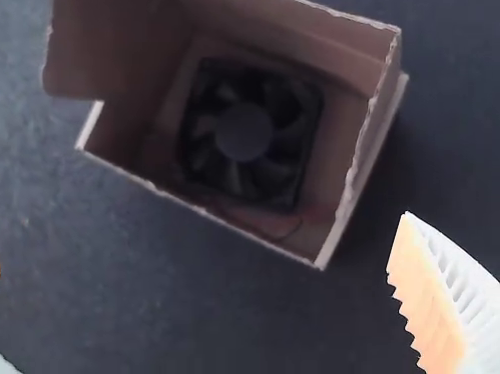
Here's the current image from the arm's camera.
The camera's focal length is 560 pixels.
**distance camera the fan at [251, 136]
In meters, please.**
0.382 meters

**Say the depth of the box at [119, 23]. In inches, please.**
12.9 inches

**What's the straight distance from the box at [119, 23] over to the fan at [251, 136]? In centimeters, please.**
12.2 centimeters

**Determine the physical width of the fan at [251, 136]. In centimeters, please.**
9.3 centimeters

